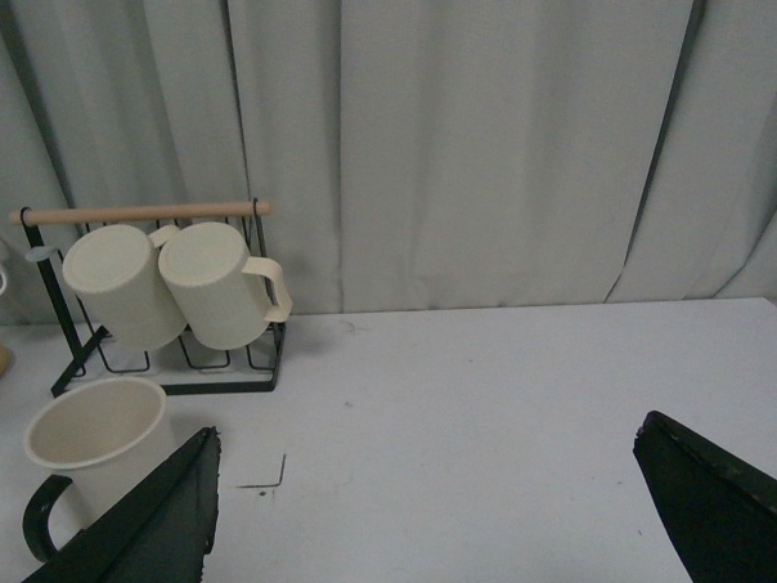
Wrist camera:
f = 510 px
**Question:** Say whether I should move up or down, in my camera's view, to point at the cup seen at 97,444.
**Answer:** Down.

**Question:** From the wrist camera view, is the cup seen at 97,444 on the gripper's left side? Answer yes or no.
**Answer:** Yes.

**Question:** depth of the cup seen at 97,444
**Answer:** Approx. 40.2 cm.

